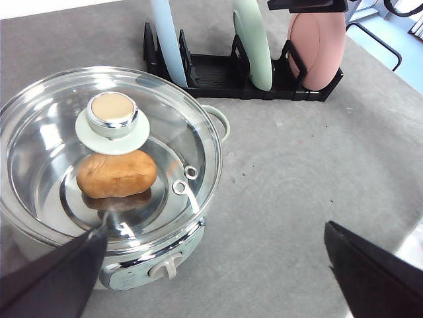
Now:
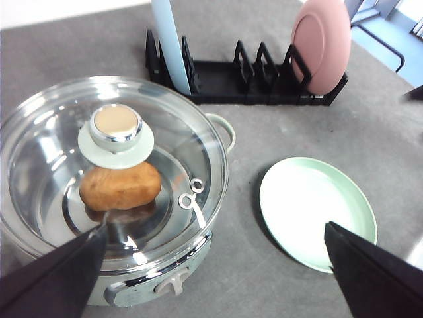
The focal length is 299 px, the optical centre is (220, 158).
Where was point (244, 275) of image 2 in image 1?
[237, 263]
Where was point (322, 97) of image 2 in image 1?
[317, 92]
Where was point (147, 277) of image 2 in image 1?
[141, 260]
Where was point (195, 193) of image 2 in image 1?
[189, 180]
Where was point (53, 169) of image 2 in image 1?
[51, 156]
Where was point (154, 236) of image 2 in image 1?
[149, 224]
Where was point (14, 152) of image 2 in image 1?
[14, 137]
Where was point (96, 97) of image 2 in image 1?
[94, 87]
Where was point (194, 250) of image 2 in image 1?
[187, 235]
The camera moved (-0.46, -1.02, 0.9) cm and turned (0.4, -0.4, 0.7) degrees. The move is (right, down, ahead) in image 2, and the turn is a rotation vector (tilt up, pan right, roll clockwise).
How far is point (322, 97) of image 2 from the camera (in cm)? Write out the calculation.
Same point in image 1: (317, 92)
Lens distortion: small
Without the rotation = (317, 92) rotated by (-0.4, 0.4, -0.7) degrees = (318, 93)
Shift in x = 318 - 322 = -4 px, too small to triangulate
Estimated depth ~ 66.9 cm
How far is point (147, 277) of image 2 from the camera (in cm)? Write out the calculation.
Same point in image 1: (141, 260)
Lens distortion: small
Without the rotation = (141, 260) rotated by (-0.4, 0.4, -0.7) degrees = (144, 263)
Shift in y = 263 - 277 = -14 px
Pixels from centre = 263 - 158 = 105 px
Depth = (focal length * move down - pixels from centre * move ahead) / shift = (299 * (-1.02) - 105 * 0.9) / (-14) = (-304.98 - 94.5) / (-14) = -399.48 / (-14) = 28.5 cm
